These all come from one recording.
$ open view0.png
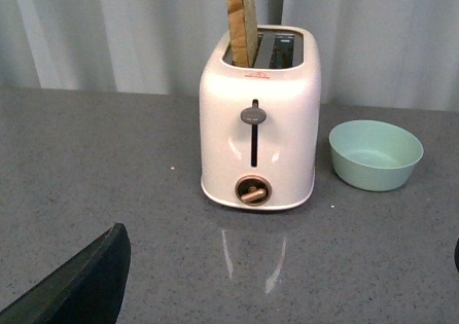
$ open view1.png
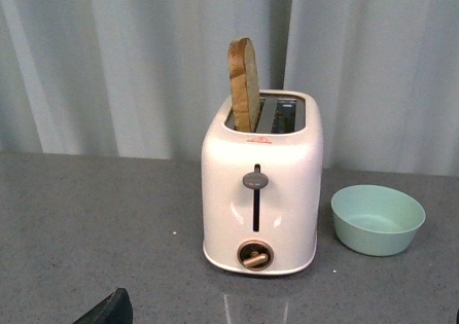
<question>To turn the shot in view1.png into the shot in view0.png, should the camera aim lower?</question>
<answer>yes</answer>
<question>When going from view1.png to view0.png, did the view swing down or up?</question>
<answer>down</answer>
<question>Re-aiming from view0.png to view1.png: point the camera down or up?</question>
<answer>up</answer>
